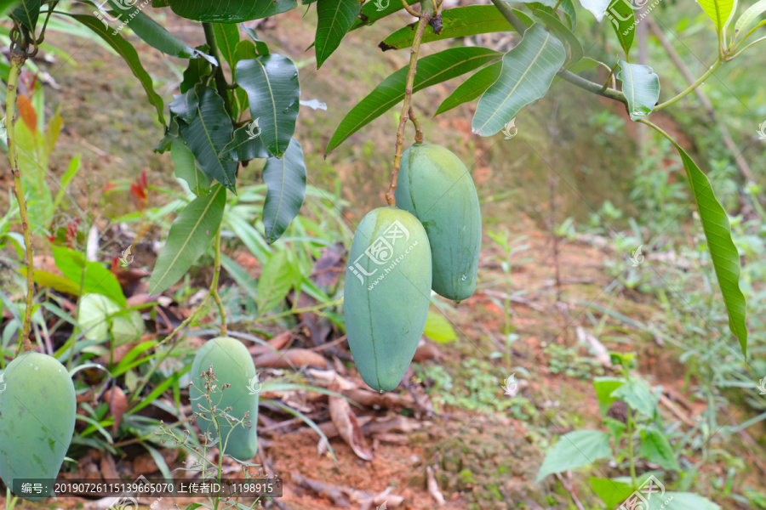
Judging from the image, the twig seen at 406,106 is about 142 mm long.
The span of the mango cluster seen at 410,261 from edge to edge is 97 mm.
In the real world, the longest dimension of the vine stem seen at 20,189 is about 233 mm.
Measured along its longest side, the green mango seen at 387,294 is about 133 mm.
